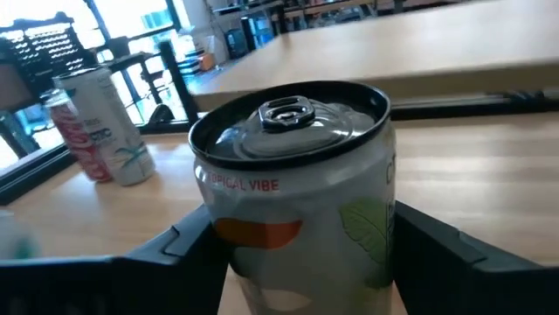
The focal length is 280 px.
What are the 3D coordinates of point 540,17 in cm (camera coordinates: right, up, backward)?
(14.9, 8.1, -16.4)

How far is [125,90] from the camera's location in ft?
11.470

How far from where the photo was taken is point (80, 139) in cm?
38.2

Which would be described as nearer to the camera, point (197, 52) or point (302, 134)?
point (302, 134)

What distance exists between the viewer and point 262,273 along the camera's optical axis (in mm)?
76

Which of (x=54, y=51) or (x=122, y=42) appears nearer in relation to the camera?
(x=54, y=51)

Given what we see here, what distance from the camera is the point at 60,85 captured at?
0.322m

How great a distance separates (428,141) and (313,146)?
32.5 centimetres

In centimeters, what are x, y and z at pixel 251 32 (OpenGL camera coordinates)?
(-44.1, 160.6, -365.4)

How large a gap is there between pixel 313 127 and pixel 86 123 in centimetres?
37.4

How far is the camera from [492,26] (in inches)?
6.71

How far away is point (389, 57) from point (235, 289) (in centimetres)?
19.8

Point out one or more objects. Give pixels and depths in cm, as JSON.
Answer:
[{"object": "Tropical Vibe can", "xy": [293, 183], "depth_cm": 6.4}]

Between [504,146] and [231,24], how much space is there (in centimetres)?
565.9

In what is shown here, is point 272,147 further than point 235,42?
No

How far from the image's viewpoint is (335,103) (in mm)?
91

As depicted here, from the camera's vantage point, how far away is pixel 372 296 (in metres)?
0.083

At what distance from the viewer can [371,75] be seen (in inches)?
5.33
